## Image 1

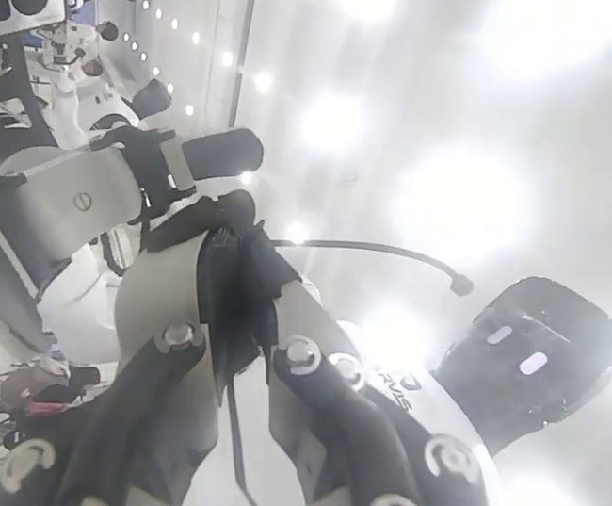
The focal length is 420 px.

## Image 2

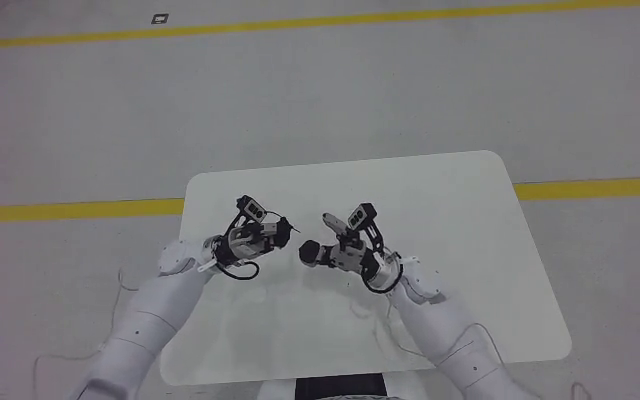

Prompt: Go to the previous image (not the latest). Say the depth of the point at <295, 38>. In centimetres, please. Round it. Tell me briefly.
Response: Maybe 506 cm.

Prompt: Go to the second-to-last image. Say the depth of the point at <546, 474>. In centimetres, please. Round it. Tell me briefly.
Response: Around 331 cm.

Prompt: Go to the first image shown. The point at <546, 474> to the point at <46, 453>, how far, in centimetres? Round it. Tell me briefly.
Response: Approximately 397 cm.

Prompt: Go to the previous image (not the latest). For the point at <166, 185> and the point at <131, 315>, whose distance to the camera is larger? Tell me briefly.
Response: The point at <166, 185> is further away.

